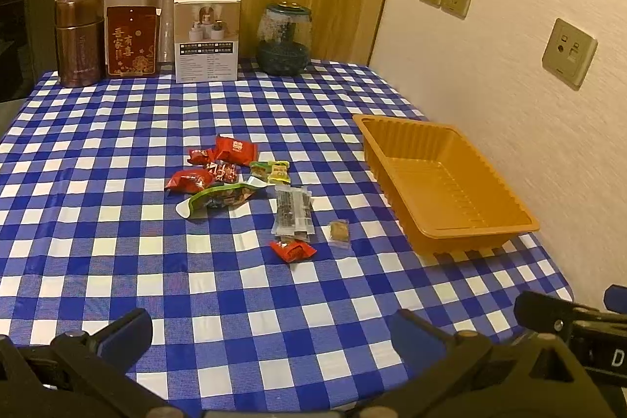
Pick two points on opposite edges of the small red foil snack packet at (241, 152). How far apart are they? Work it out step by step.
Real span ~ 6.2 cm
Endpoints: (215, 147), (257, 155)
Apparent span = sqrt((257 - 215)**2 + (155 - 147)**2) = 43 px
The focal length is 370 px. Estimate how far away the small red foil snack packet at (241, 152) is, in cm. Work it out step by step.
Depth = focal length * real span / apparent span = 370 * 6.2 / 43 = 53.3 cm
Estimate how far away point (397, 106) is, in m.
0.753
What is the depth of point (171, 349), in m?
0.309
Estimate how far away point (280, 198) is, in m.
0.449
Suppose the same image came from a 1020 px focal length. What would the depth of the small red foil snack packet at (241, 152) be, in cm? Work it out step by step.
Depth = focal length * real span / apparent span = 1020 * 6.2 / 43 = 147.1 cm
